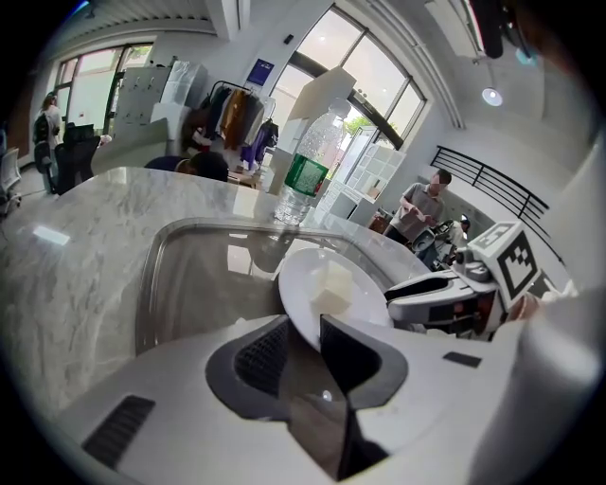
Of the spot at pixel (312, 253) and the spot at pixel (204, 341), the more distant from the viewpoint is the spot at pixel (312, 253).
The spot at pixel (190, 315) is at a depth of 8.4 centimetres.
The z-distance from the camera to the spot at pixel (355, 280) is 17.6 centimetres.
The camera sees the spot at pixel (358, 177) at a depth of 300.4 centimetres.
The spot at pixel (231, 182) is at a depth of 140.0 centimetres.
